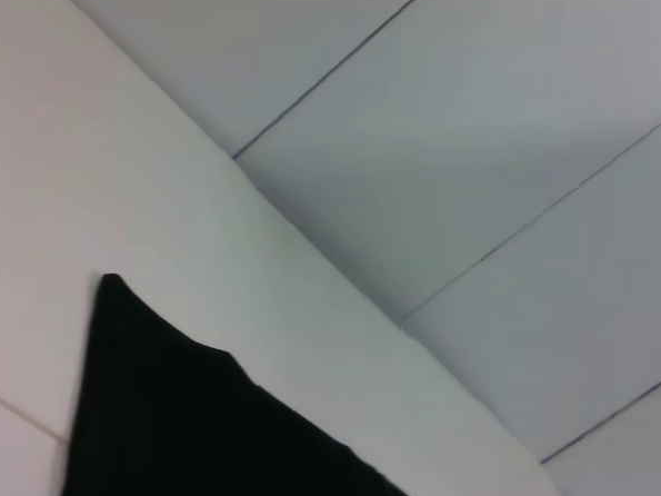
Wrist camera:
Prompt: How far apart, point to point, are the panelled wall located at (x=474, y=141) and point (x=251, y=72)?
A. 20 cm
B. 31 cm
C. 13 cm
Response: B.

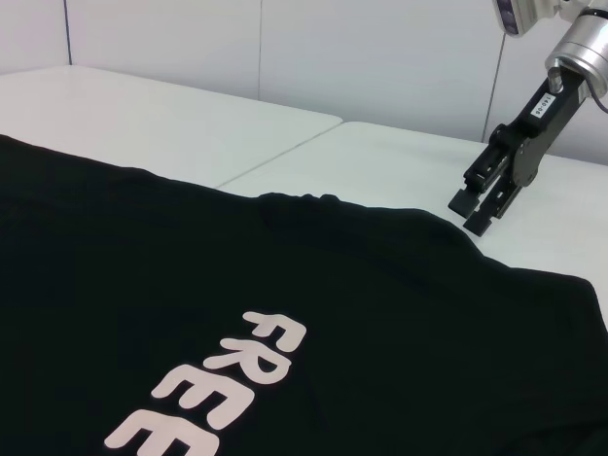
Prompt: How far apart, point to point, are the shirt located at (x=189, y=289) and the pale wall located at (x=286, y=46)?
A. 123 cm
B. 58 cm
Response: B.

